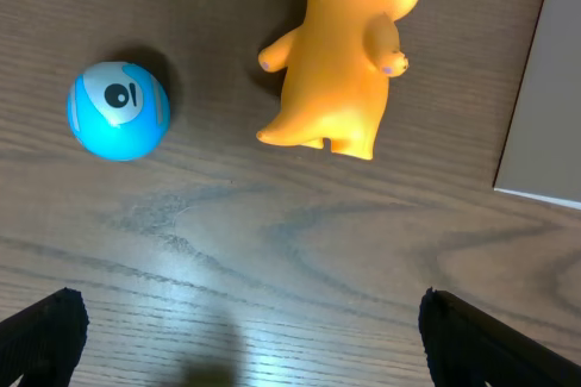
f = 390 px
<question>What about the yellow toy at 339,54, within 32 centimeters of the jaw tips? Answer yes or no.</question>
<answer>Yes.</answer>
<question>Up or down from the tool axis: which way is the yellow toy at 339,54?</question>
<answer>Up.</answer>
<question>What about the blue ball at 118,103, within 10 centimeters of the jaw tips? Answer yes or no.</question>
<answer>No.</answer>
